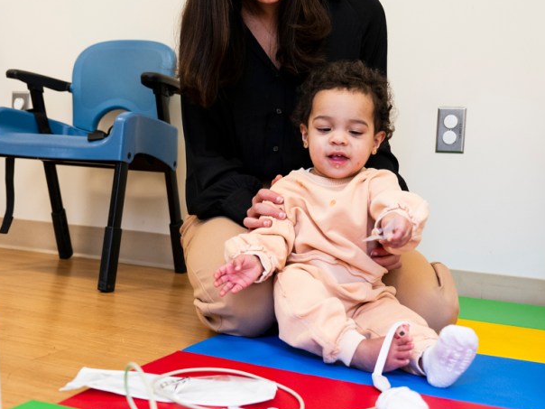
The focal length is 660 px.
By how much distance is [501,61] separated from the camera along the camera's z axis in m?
1.73

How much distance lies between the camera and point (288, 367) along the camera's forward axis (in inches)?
46.9

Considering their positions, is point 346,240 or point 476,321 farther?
point 476,321

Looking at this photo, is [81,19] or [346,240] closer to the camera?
[346,240]

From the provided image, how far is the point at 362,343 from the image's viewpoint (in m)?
1.15

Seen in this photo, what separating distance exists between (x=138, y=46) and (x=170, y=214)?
1.76 feet

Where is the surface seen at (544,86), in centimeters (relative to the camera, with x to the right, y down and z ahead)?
(72, -31, 168)

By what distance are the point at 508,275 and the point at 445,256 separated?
181 millimetres

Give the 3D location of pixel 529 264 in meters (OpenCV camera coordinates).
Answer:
(0.70, 0.16, 1.74)

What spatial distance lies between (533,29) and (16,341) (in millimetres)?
1430

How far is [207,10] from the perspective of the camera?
1.41 meters

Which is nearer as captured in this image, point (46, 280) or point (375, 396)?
point (375, 396)

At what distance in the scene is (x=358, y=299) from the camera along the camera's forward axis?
4.13ft

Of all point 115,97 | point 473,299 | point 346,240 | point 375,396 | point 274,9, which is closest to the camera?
point 375,396

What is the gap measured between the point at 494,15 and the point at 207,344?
114cm

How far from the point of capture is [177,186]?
2066 millimetres

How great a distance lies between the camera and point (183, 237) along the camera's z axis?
158cm

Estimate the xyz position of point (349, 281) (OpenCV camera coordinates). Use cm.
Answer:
(15, 15, 128)

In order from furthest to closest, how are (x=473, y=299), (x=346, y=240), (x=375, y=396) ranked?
(x=473, y=299) > (x=346, y=240) > (x=375, y=396)

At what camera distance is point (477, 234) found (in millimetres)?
1801

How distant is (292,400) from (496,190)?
3.28ft

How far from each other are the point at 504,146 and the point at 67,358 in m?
1.19

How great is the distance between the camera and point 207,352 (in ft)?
4.22
